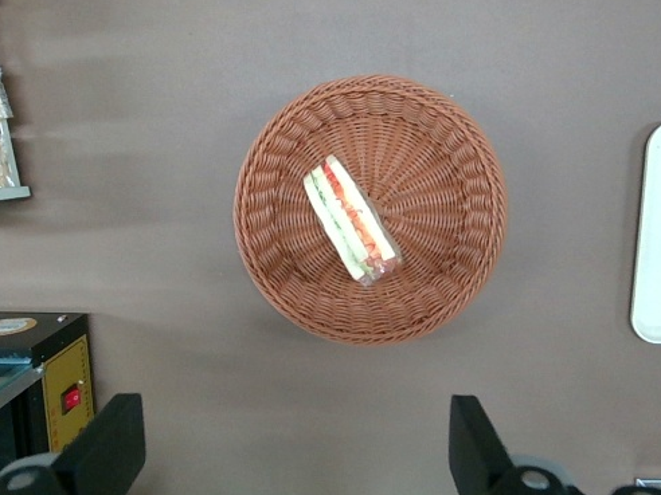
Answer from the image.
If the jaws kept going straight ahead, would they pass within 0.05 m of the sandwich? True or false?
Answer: true
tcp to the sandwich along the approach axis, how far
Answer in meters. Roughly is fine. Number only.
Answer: 0.36
